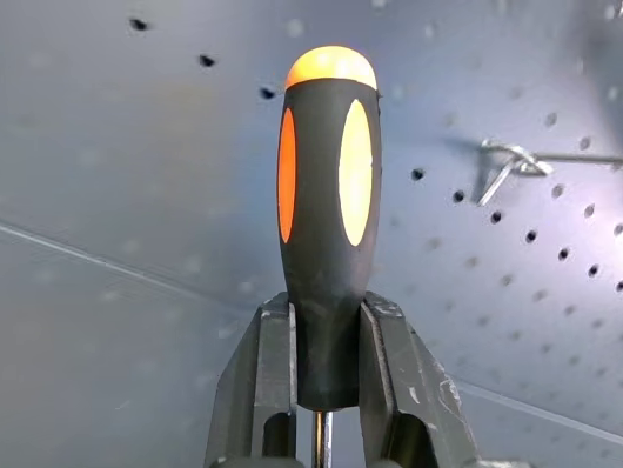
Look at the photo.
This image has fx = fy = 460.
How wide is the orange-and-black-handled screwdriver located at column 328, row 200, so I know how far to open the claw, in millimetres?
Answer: About 24 mm, judging by the image.
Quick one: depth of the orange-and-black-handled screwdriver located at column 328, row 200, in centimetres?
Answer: 10.6 cm or so.
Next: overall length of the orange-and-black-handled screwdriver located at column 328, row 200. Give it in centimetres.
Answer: 8.7 cm end to end.
